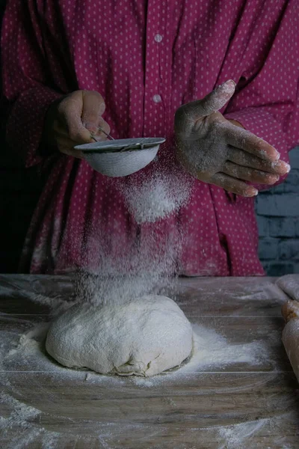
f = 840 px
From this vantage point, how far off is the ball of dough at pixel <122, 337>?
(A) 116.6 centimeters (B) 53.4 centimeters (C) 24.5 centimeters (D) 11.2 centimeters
A
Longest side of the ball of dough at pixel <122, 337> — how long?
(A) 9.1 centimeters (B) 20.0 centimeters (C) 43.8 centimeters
B
